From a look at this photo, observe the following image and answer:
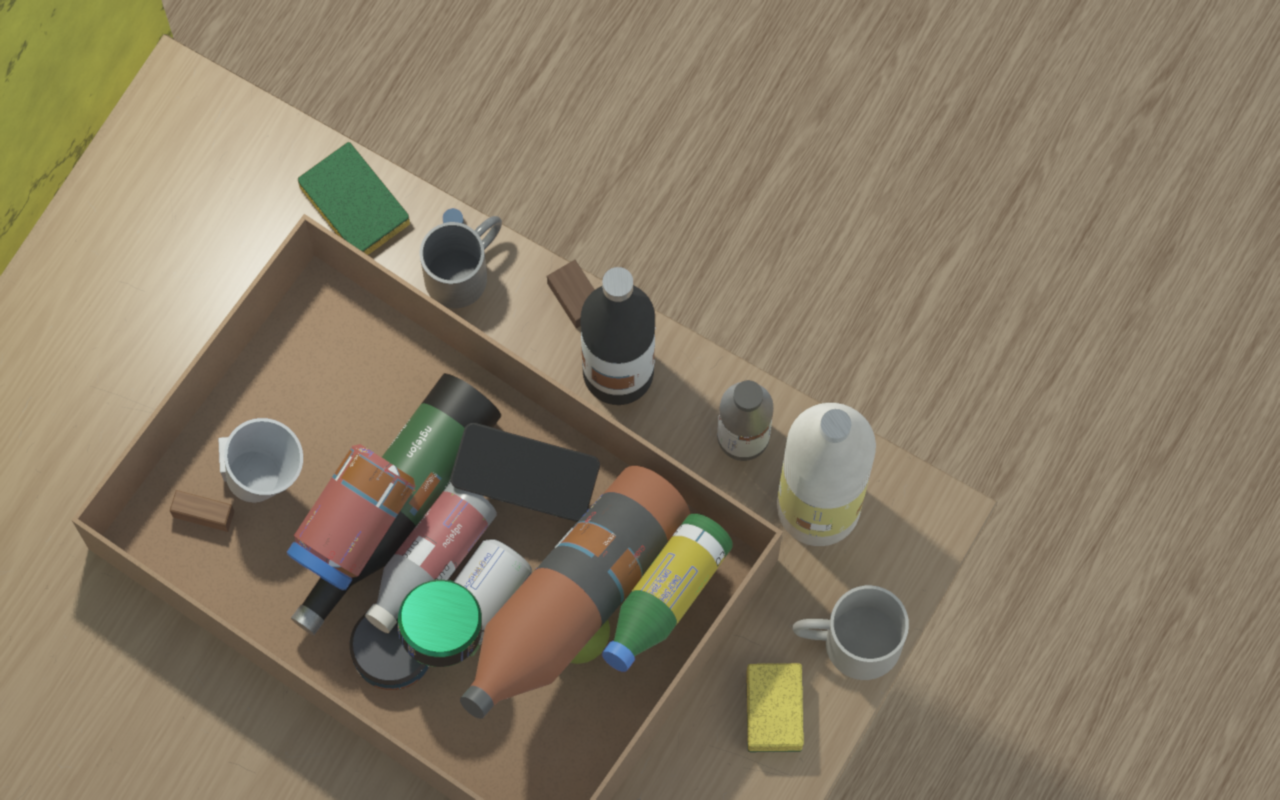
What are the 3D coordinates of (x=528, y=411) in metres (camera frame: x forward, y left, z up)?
(3.755, 0.118, -0.012)

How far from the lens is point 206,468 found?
3.736 meters

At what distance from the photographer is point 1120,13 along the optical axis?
15.582ft

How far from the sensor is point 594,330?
3.571m

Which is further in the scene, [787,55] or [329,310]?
[787,55]

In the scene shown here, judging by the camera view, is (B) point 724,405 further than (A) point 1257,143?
No

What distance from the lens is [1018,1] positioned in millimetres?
4754

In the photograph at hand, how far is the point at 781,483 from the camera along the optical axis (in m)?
3.630

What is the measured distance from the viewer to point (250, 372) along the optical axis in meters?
3.766

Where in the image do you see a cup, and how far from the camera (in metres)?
(261, 459), 3.698 metres

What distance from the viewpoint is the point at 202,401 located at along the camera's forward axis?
12.308 feet

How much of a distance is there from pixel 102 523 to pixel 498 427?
0.425 m

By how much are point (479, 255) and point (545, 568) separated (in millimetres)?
396

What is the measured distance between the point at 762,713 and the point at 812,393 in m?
1.024

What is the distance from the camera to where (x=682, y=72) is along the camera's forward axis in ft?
15.494

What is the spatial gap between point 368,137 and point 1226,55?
1.146 metres

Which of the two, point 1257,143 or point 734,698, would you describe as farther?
point 1257,143

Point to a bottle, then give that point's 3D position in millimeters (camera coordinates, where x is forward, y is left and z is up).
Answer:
[745, 420], at (3628, -108, -21)

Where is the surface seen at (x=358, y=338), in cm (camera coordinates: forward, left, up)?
(377.7, 29.9, 6.5)
